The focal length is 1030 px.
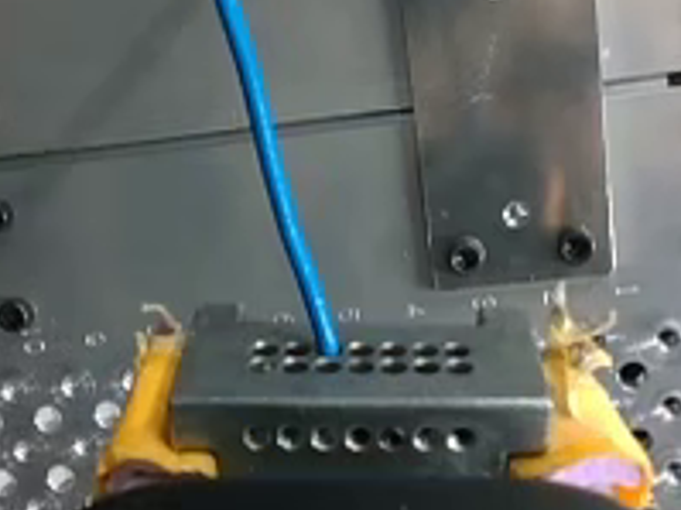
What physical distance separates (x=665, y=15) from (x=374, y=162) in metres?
0.092

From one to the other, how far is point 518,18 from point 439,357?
196 mm

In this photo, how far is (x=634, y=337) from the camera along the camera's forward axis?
0.312 meters

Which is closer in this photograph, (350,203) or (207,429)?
(207,429)

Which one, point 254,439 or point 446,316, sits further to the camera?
point 446,316

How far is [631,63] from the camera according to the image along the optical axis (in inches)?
11.73

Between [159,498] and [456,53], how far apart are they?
232mm

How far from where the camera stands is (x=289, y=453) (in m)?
0.116

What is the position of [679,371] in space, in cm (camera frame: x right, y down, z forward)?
(10.3, 3.5, 31.1)

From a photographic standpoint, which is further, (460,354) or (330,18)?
(330,18)

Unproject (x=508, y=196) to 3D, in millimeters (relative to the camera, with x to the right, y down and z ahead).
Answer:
(49, -17, 299)

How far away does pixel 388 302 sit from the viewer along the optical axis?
30.7 cm

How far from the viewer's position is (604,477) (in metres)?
0.112

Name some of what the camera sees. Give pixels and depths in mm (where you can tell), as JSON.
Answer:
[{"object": "bolted metal plate", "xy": [501, 97], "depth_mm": 299}, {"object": "grey connector", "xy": [350, 381], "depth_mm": 117}, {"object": "blue cable", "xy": [261, 148]}]

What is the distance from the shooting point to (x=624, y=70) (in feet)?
0.979

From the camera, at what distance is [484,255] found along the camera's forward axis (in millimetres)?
298

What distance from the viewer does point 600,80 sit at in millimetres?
296

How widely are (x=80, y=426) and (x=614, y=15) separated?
0.670ft
